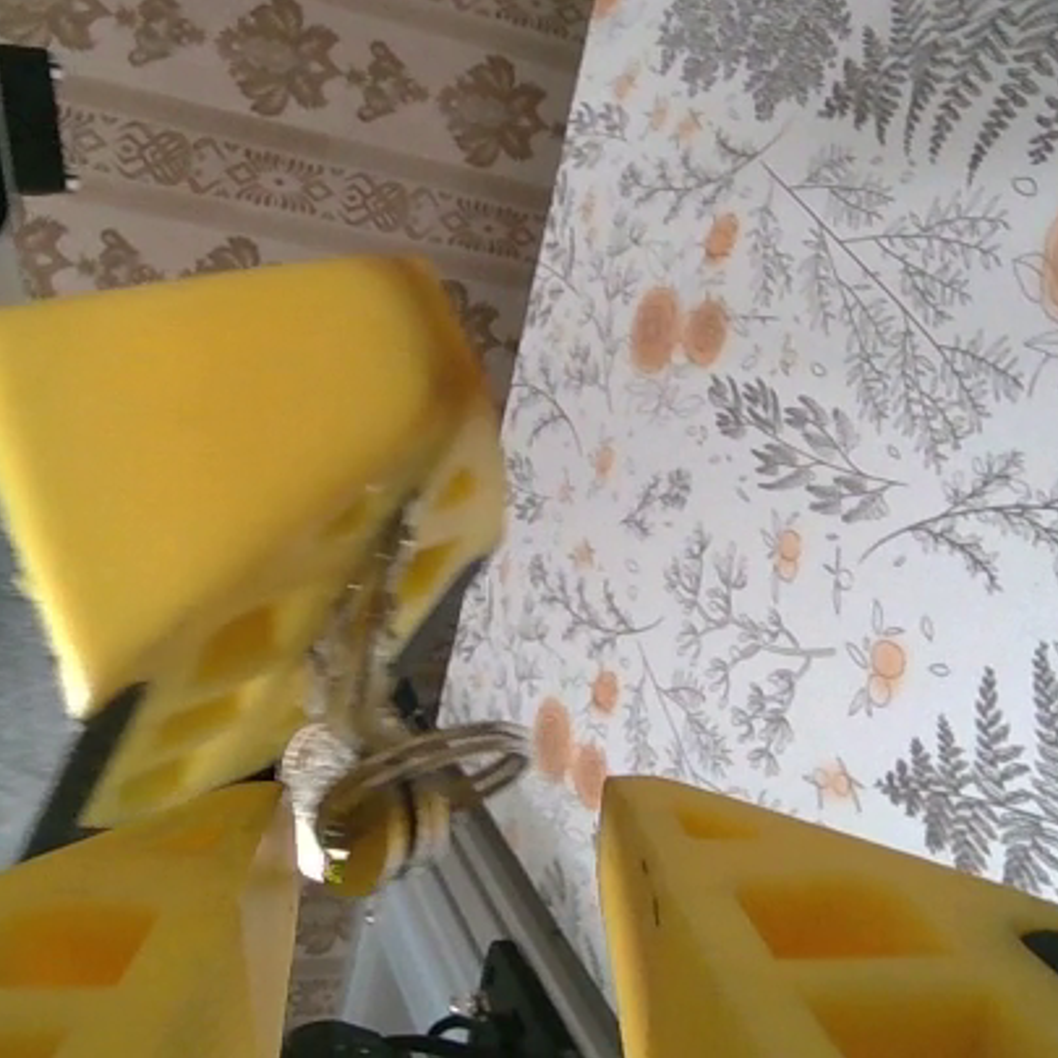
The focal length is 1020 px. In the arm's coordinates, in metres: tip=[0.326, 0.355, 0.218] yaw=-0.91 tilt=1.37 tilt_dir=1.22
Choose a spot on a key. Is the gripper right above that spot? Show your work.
Key: at (353, 607)
Where the gripper would land: (449, 824)
Error right in the image ≈ 0.006 m (measured parallel to the ground, though from here the point appears left of the landing spot)
Error up in the image ≈ 0.018 m
Image right, in the arm's axes = (cos(yaw), sin(yaw)) = (cos(-0.91), sin(-0.91)) = (0.614, -0.790)
Image up, in the arm's axes = (-sin(yaw), cos(yaw)) = (0.790, 0.614)
Move = error right × image right + error up × image up = 0.006 × (0.614, -0.790) + 0.018 × (0.790, 0.614) = (0.018, 0.006) m
New position = tip + move = (0.326, 0.355) + (0.018, 0.006) = (0.344, 0.361) m
Length of the move = √(0.018² + 0.006²) = 0.019 m
Lined up (within 0.02 m)? 0.019 < 0.02, so yes
